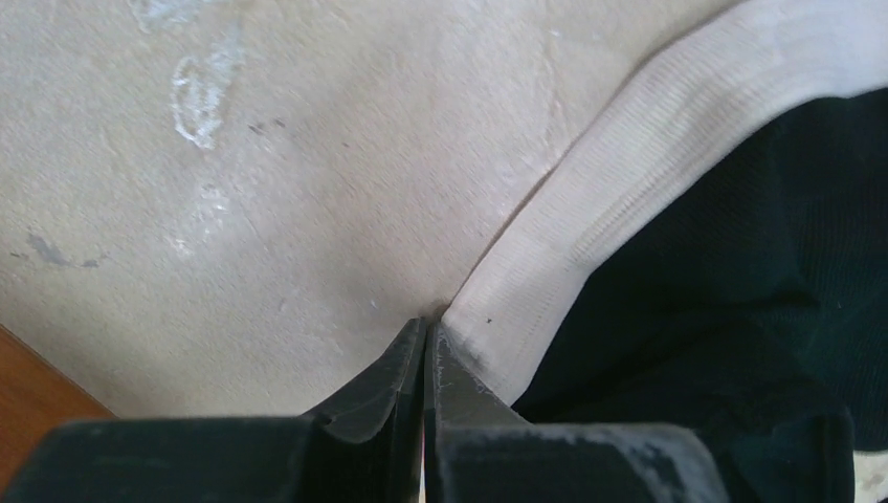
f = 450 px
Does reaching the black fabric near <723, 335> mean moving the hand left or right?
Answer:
right
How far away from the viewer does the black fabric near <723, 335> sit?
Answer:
around 143 mm
